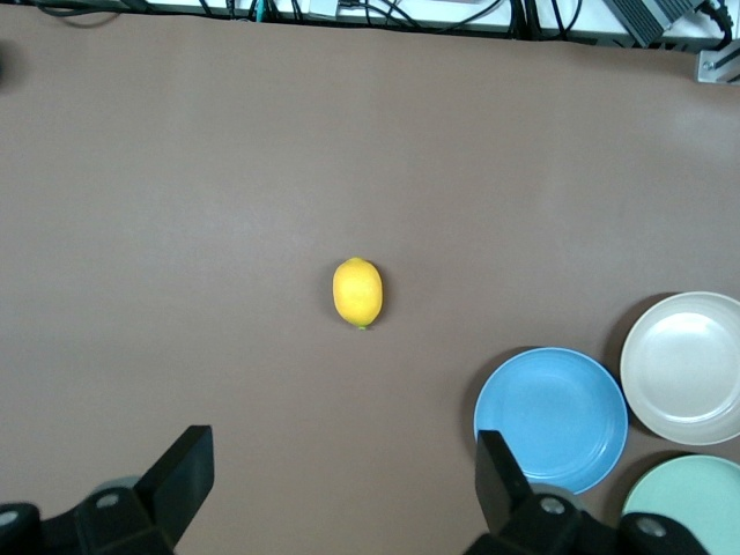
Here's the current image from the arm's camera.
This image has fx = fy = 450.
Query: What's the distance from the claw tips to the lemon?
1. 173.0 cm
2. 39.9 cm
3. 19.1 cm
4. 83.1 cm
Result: 2
